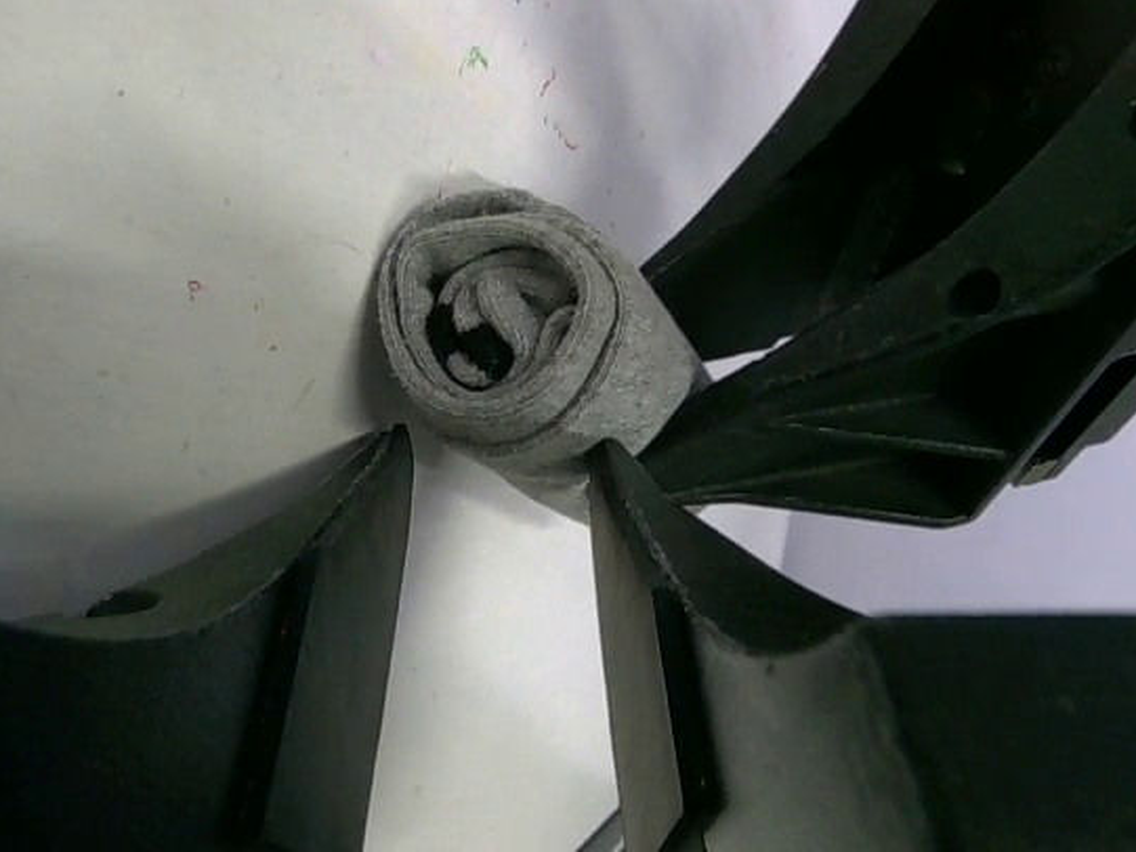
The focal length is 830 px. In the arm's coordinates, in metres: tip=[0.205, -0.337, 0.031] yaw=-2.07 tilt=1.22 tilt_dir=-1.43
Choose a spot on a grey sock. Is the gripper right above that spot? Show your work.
Grey sock: pixel (536, 349)
Where the gripper would land: (497, 451)
Offset right in the picture ≈ -0.011 m (as if seen from straight overhead; perspective puts the point's pixel right of the landing spot)
Offset up in the picture ≈ 0.024 m
Picture right, in the arm's axes = (cos(yaw), sin(yaw)) = (cos(-2.07), sin(-2.07)) = (-0.479, -0.878)
Picture up, in the arm's axes = (-sin(yaw), cos(yaw)) = (0.878, -0.479)
Move = offset right * picture right + offset up * picture up = -0.011 * (-0.479, -0.878) + 0.024 * (0.878, -0.479) = (0.026, -0.002) m
New position = tip + move = (0.205, -0.337) + (0.026, -0.002) = (0.231, -0.339) m
Length of the move = sqrt(0.026^2 + (-0.002)^2) = 0.026 m
Lined up (within 0.02 m)? 0.026 >= 0.02, so no
